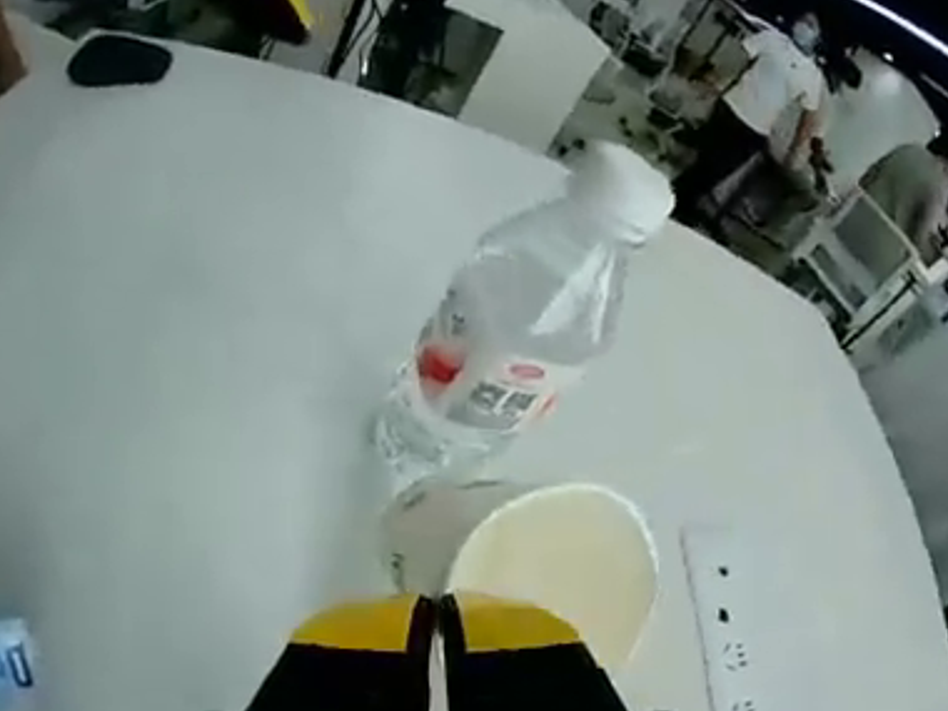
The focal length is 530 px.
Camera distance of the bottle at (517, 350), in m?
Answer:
0.182 meters
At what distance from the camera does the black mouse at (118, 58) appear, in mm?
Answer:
379 millimeters
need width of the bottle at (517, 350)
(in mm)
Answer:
60 millimeters
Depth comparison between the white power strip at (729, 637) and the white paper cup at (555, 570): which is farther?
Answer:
The white power strip
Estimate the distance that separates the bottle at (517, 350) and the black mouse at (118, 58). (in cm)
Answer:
47.2 centimeters
